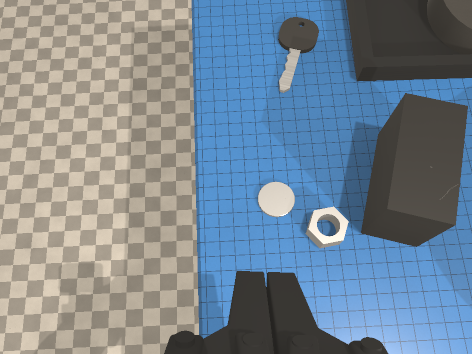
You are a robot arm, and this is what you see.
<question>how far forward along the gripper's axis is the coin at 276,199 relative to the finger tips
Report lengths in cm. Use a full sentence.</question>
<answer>The remaining forward travel before the fingers are even with the coin at 276,199 is 10.6 cm.</answer>
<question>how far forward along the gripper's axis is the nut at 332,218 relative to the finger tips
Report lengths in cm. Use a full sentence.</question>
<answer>The remaining forward travel before the fingers are even with the nut at 332,218 is 9.6 cm.</answer>
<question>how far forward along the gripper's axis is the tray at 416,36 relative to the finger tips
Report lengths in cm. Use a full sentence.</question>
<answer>The remaining forward travel before the fingers are even with the tray at 416,36 is 17.1 cm.</answer>
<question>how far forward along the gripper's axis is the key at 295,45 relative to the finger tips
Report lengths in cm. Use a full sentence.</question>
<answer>The remaining forward travel before the fingers are even with the key at 295,45 is 16.7 cm.</answer>
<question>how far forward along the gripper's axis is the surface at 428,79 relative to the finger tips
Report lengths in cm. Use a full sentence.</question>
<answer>The remaining forward travel before the fingers are even with the surface at 428,79 is 15.6 cm.</answer>
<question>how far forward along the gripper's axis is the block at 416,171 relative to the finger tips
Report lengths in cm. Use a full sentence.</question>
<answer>The remaining forward travel before the fingers are even with the block at 416,171 is 7.4 cm.</answer>
